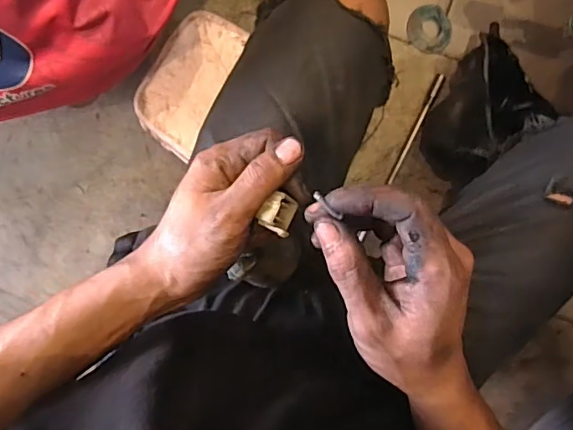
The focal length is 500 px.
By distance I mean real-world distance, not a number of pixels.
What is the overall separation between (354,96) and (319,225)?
0.273 metres

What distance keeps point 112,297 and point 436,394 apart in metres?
0.204

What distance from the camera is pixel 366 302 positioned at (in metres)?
0.270

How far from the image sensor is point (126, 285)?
307 millimetres

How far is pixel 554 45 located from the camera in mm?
783

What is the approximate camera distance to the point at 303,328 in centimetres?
43.3

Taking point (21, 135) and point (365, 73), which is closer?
point (365, 73)

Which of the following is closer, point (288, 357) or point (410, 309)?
point (410, 309)

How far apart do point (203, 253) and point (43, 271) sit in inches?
24.07

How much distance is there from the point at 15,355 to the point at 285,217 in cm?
18.4

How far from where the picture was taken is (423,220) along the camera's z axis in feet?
0.835

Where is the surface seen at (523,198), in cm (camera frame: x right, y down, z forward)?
(22.8, -1.6, 48.9)

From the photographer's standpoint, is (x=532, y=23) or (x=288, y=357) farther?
(x=532, y=23)

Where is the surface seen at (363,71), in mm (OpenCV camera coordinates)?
(77, -146, 513)

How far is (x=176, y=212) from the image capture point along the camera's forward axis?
299 mm

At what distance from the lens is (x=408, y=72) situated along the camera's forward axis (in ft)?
2.565

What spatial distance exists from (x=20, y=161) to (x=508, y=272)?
707 millimetres

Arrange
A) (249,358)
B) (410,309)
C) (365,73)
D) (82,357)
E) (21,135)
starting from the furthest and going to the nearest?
1. (21,135)
2. (365,73)
3. (249,358)
4. (82,357)
5. (410,309)

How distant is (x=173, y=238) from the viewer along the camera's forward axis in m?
0.297

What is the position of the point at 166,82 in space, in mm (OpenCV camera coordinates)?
(-154, -168, 638)

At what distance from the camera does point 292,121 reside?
18.87 inches

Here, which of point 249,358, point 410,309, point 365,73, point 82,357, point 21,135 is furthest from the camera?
point 21,135

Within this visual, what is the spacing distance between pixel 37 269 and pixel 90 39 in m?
0.483
